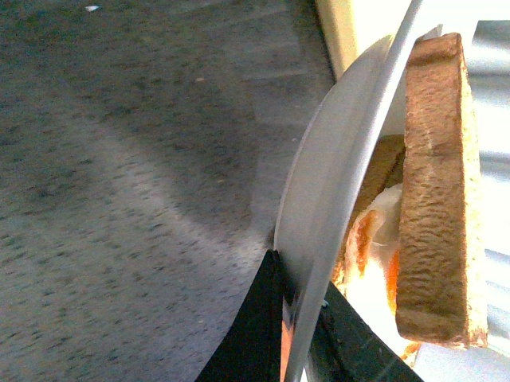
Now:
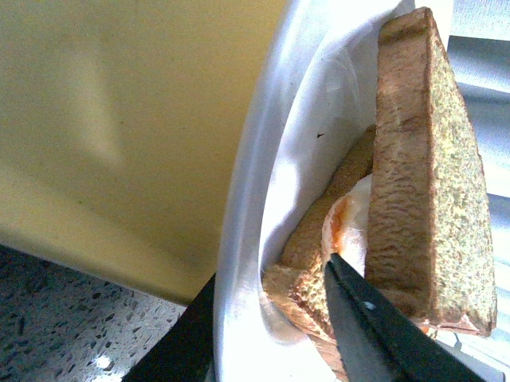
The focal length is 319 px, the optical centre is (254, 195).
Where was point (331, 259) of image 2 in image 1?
on the gripper
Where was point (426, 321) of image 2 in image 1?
moved
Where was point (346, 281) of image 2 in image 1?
on the gripper
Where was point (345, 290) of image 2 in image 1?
on the gripper
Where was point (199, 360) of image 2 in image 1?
on the gripper
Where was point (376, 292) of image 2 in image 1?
on the gripper
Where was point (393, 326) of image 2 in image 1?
on the gripper
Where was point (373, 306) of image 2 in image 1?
on the gripper
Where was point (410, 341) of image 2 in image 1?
on the gripper
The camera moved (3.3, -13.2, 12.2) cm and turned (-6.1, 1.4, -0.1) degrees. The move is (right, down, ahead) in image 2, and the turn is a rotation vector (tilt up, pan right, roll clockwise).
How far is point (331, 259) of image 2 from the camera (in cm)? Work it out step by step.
Same point in image 1: it moves with the camera, so can't triangulate
Depth by eye ≈ 9.5 cm
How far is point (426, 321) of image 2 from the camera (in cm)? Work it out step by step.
Same point in image 1: it moved, so can't triangulate
Depth by eye ≈ 9.1 cm
